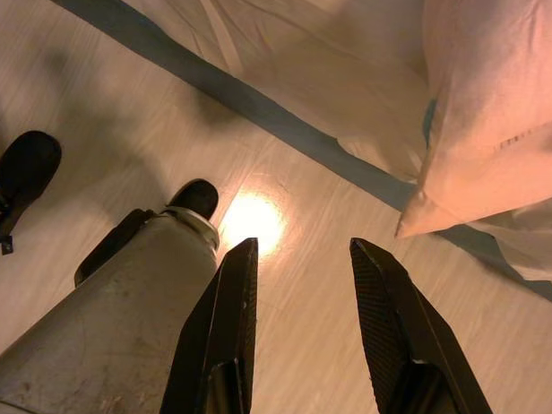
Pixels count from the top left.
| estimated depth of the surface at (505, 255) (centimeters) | 47.3 |
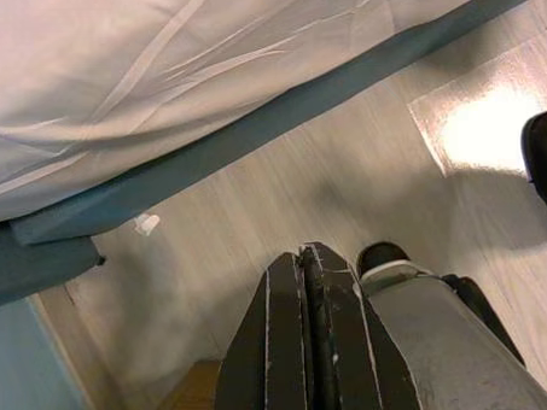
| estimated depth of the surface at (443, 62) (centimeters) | 62.9 |
